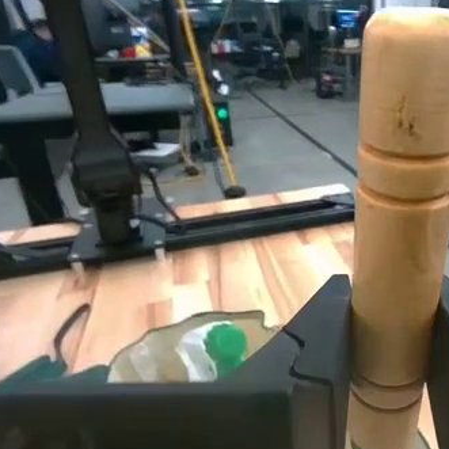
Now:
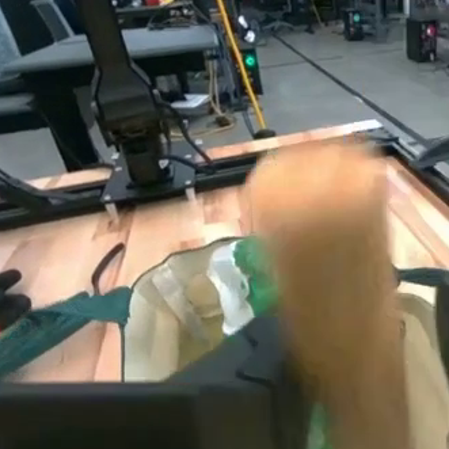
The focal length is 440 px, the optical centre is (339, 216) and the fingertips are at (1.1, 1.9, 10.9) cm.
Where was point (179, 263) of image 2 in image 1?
[155, 341]
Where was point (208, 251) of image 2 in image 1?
[181, 329]
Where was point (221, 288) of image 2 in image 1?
[190, 366]
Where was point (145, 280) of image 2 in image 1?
[123, 357]
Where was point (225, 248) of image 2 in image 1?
[197, 332]
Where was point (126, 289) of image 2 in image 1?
[103, 367]
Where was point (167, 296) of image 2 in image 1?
[143, 373]
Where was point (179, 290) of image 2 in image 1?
[154, 367]
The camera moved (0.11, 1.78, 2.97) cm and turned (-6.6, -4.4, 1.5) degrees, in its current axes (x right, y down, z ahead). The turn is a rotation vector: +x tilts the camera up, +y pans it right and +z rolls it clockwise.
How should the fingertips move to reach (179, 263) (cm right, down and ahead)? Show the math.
Match in image 1: (155, 341)
Lens distortion: small
With the camera's turn undone = (155, 341) rotated by (6.6, 4.4, -1.5) degrees = (200, 289)
Shift in y = 289 − 263 = 26 px
Pixels from centre = 289 − 216 = 73 px
Depth = (focal length × move down − pixels from centre × move ahead) / shift = (440 × 1.78 − 73 × 2.97) / 26 = (783.2 − 216.81) / 26 = 566.39 / 26 = 21.8 cm
Right of the camera = (x − centre x) × depth / focal length = (179 − 339) × 21.8 / 440 = -7.9 cm
Down from the camera = (y − centre y) × depth / focal length = (263 − 216) × 21.8 / 440 = 2.3 cm
From the fingertips = (right, down, depth) − fingertips = (-7.9, 2.3, 21.8) − (1.1, 1.9, 10.9) = (-9.0, 0.4, 10.9) cm
If I closed now, would that point be between the fingertips? no
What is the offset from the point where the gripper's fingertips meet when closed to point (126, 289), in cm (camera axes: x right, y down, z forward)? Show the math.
Match in image 1: (103, 367)
Lens distortion: small
With the camera's turn undone = (103, 367) rotated by (6.6, 4.4, -1.5) degrees = (155, 313)
Shift in x = 155 − 126 = 29 px
Pixels from centre = 155 − 339 = -184 px
Depth = (focal length × move right − pixels from centre × move ahead) / shift = (440 × 0.11 − (-184) × 2.97) / 29 = (48.4 − (-546.48)) / 29 = 594.88 / 29 = 20.5 cm
Right of the camera = (x − centre x) × depth / focal length = (126 − 339) × 20.5 / 440 = -9.9 cm
Down from the camera = (y − centre y) × depth / focal length = (289 − 216) × 20.5 / 440 = 3.4 cm
From the fingertips = (right, down, depth) − fingertips = (-9.9, 3.4, 20.5) − (1.1, 1.9, 10.9) = (-11.0, 1.5, 9.6) cm
If I closed now, would that point be between the fingertips? no
